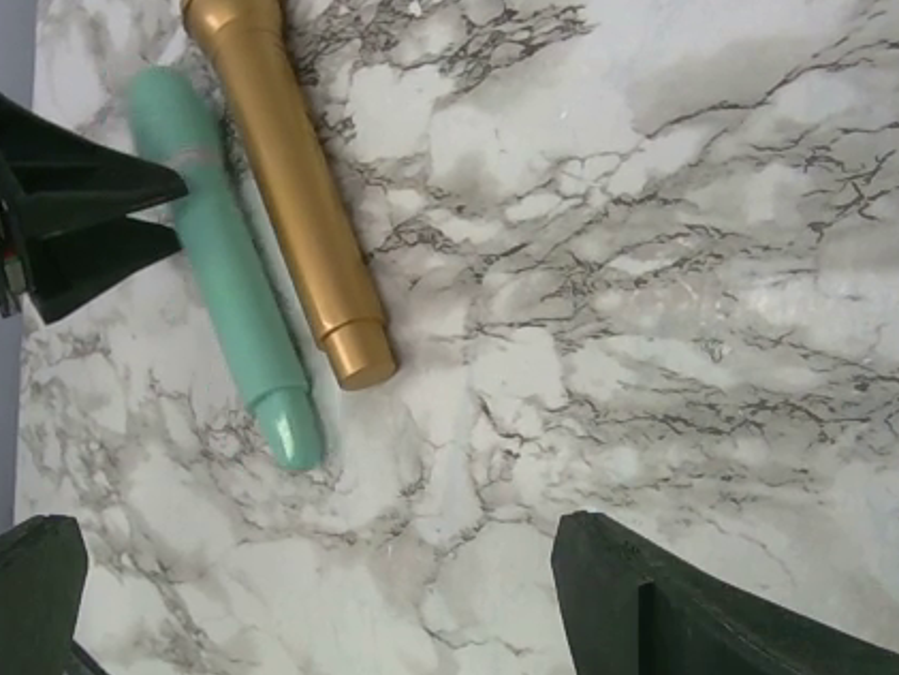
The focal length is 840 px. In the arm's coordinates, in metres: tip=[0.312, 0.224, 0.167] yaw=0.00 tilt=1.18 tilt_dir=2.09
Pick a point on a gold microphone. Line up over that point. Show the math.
Gold microphone: at (233, 18)
Going straight down, the gripper lands at: (733, 504)
Gap right in the image: about -0.200 m
Gap up in the image: about 0.219 m
Image right, in the arm's axes = (cos(yaw), sin(yaw)) = (cos(0.00), sin(0.00)) = (1.000, 0.000)
Image up, in the arm's axes = (-sin(yaw), cos(yaw)) = (0.000, 1.000)
Move = gap right * image right + gap up * image up = -0.200 * (1.000, 0.000) + 0.219 * (0.000, 1.000) = (-0.200, 0.219) m
Goal = tip + move = (0.312, 0.224) + (-0.200, 0.219) = (0.112, 0.443) m
Length of the move = sqrt((-0.200)^2 + 0.219^2) = 0.297 m
Lined up already (within 0.02 m)? 0.297 >= 0.02, so no
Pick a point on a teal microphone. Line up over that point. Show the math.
Teal microphone: at (167, 114)
Going straight down, the gripper lands at: (733, 504)
Gap right in the image: about -0.263 m
Gap up in the image: about 0.195 m
Image right, in the arm's axes = (cos(yaw), sin(yaw)) = (cos(0.00), sin(0.00)) = (1.000, 0.000)
Image up, in the arm's axes = (-sin(yaw), cos(yaw)) = (0.000, 1.000)
Move = gap right * image right + gap up * image up = -0.263 * (1.000, 0.000) + 0.195 * (0.000, 1.000) = (-0.263, 0.195) m
Goal = tip + move = (0.312, 0.224) + (-0.263, 0.195) = (0.049, 0.419) m
Length of the move = sqrt((-0.263)^2 + 0.195^2) = 0.327 m
Lined up already (within 0.02 m)? 0.327 >= 0.02, so no
